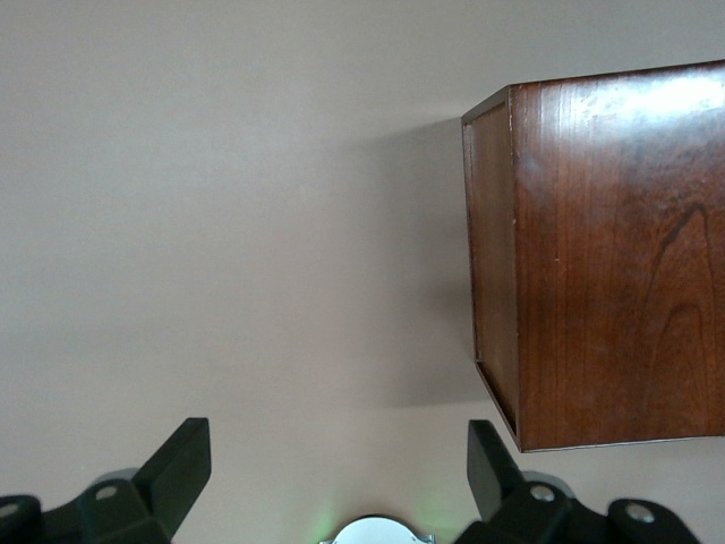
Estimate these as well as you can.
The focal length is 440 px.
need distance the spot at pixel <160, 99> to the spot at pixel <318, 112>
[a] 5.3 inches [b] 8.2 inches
[b] 8.2 inches
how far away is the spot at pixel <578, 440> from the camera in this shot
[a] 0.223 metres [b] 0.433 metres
[b] 0.433 metres
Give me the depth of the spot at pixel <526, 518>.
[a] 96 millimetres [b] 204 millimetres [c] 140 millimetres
[a] 96 millimetres
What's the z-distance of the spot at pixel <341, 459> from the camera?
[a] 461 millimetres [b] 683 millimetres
[b] 683 millimetres
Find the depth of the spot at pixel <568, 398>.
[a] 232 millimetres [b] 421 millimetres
[b] 421 millimetres
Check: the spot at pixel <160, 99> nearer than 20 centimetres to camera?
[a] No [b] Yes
[a] No
